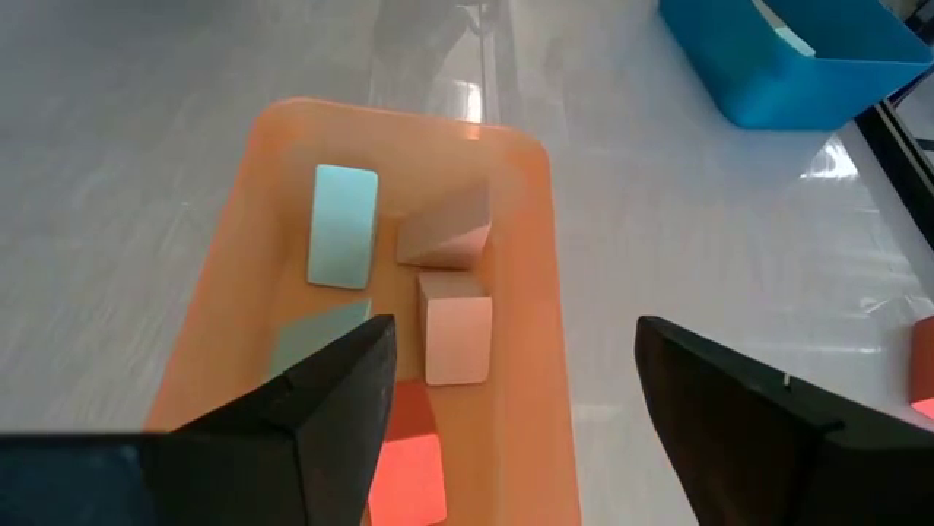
Input: I want the one farther from the camera, the red block located at [402, 475] or the orange tray.
Output: the orange tray
Input: Does the light blue block located at [343, 225] measure less than 8 centimeters from side to side?
Output: yes
Input: From end to end, how long is the light blue block located at [343, 225] in centimeters?
Output: 5.8 centimeters
Input: What's the camera depth reading for the light blue block located at [343, 225] in centimeters?
Output: 22.8 centimeters
